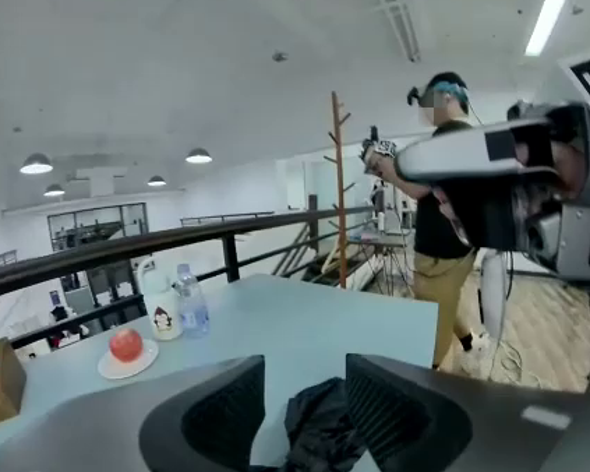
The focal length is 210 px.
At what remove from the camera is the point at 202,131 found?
497.7 cm

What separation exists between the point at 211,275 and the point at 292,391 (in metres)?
0.79

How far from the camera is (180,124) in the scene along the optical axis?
4.39m

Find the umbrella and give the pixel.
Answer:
(313, 453)

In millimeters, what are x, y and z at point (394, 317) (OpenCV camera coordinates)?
(281, 231, 531)

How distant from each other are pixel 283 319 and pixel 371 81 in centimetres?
399.6

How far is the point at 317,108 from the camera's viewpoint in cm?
363.3

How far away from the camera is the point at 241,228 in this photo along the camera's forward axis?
1.09 m

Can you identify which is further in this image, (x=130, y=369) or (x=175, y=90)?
(x=175, y=90)

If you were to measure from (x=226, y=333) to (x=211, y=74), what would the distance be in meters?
4.12

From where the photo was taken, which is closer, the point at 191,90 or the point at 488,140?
the point at 488,140

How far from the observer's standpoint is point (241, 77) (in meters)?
3.29

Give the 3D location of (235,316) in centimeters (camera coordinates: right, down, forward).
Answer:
(-19.3, 25.1, 62.7)

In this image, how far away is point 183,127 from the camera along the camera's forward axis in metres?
4.52

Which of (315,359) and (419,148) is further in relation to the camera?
(315,359)

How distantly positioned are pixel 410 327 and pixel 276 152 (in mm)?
4388

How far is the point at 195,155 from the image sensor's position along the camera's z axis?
4.04 meters

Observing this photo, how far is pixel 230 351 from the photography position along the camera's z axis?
45.2cm
